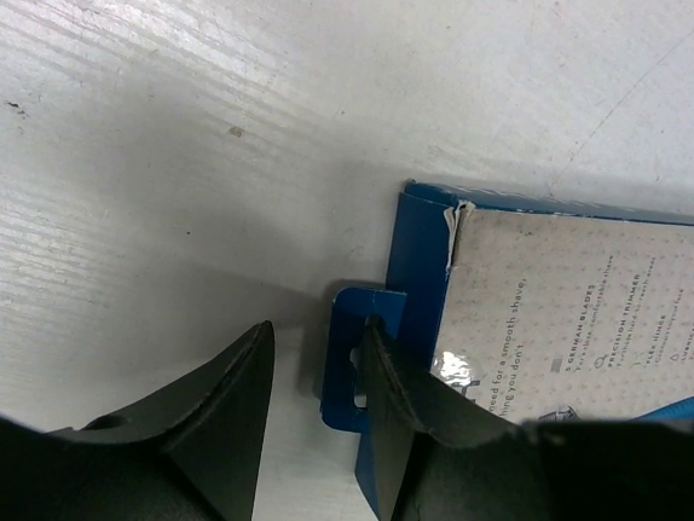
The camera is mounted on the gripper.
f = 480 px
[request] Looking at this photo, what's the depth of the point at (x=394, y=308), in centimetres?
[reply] 15.1 centimetres.
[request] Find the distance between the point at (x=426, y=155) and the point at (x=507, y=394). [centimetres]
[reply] 8.3 centimetres.
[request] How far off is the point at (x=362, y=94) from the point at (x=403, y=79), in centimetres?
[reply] 1.4 centimetres.
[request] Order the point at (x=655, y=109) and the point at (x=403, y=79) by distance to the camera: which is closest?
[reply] The point at (x=403, y=79).
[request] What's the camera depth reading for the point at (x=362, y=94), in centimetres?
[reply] 13.9 centimetres.
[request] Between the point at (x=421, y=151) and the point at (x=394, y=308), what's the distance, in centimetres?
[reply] 5.0 centimetres.
